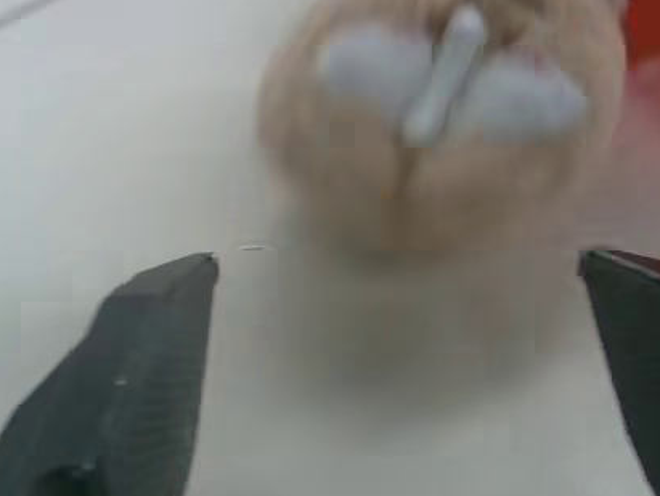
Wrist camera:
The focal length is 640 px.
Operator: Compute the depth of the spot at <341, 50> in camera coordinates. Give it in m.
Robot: Roughly 0.12 meters from the viewpoint.
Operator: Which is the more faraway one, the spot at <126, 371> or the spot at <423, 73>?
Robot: The spot at <423, 73> is the farther one.
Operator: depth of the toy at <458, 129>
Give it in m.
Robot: Somewhere near 0.12 meters.
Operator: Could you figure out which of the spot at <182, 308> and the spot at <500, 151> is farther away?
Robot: The spot at <500, 151> is farther.
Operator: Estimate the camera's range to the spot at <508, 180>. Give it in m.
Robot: The camera is 0.12 meters from the spot at <508, 180>.
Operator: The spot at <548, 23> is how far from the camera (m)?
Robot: I'd estimate 0.12 meters.
